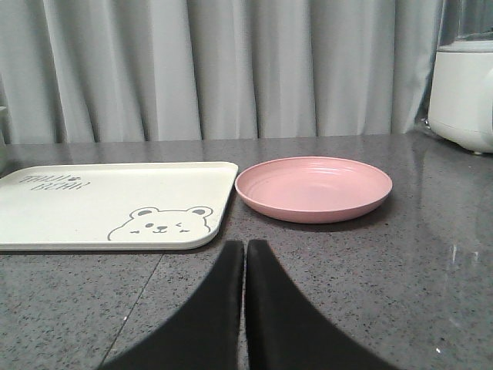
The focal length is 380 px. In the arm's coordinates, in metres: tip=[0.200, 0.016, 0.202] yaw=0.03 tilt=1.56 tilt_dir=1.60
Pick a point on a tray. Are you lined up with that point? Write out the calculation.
Tray: pixel (122, 206)
Where the gripper would land, going straight down: below the picture
Offset right in the picture ≈ -0.171 m
Offset up in the picture ≈ 0.358 m
Picture right, in the arm's axes = (cos(yaw), sin(yaw)) = (cos(0.03), sin(0.03)) = (1.000, 0.030)
Picture up, in the arm's axes = (-sin(yaw), cos(yaw)) = (-0.030, 1.000)
Move = offset right · picture right + offset up · picture up = -0.171 · (1.000, 0.030) + 0.358 · (-0.030, 1.000) = (-0.182, 0.353) m
New position = tip + move = (0.200, 0.016) + (-0.182, 0.353) = (0.018, 0.369) m
Length of the move = √((-0.182)² + 0.353²) = 0.397 m
Lined up (within 0.02 m)? 0.397 ≥ 0.02, so no
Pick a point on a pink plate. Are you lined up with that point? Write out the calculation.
Pink plate: pixel (296, 189)
Where the gripper would land, going straight down: below the picture
Offset right in the picture ≈ 0.065 m
Offset up in the picture ≈ 0.380 m
Picture right, in the arm's axes = (cos(yaw), sin(yaw)) = (cos(0.03), sin(0.03)) = (1.000, 0.030)
Picture up, in the arm's axes = (-sin(yaw), cos(yaw)) = (-0.030, 1.000)
Move = offset right · picture right + offset up · picture up = 0.065 · (1.000, 0.030) + 0.380 · (-0.030, 1.000) = (0.054, 0.382) m
New position = tip + move = (0.200, 0.016) + (0.054, 0.382) = (0.254, 0.398) m
Length of the move = √(0.054² + 0.382²) = 0.386 m
Lined up (within 0.02 m)? 0.386 ≥ 0.02, so no
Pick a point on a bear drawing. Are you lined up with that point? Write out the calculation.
Bear drawing: pixel (149, 223)
Where the gripper would land, going straight down: below the picture
Offset right in the picture ≈ -0.121 m
Offset up in the picture ≈ 0.302 m
Picture right, in the arm's axes = (cos(yaw), sin(yaw)) = (cos(0.03), sin(0.03)) = (1.000, 0.030)
Picture up, in the arm's axes = (-sin(yaw), cos(yaw)) = (-0.030, 1.000)
Move = offset right · picture right + offset up · picture up = -0.121 · (1.000, 0.030) + 0.302 · (-0.030, 1.000) = (-0.130, 0.298) m
New position = tip + move = (0.200, 0.016) + (-0.130, 0.298) = (0.070, 0.314) m
Length of the move = √((-0.130)² + 0.298²) = 0.325 m
Lined up (within 0.02 m)? 0.325 ≥ 0.02, so no
